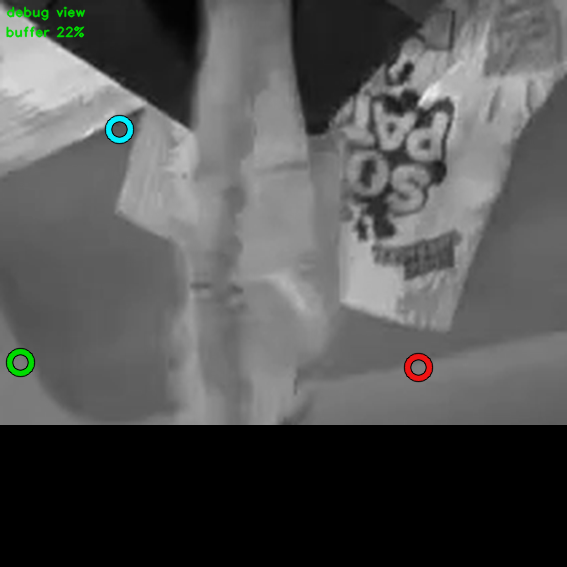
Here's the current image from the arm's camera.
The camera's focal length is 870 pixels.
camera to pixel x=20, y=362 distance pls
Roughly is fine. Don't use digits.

Twenty-two centimetres

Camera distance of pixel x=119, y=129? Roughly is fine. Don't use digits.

Twenty centimetres

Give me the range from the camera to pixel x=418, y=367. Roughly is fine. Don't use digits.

Twenty centimetres

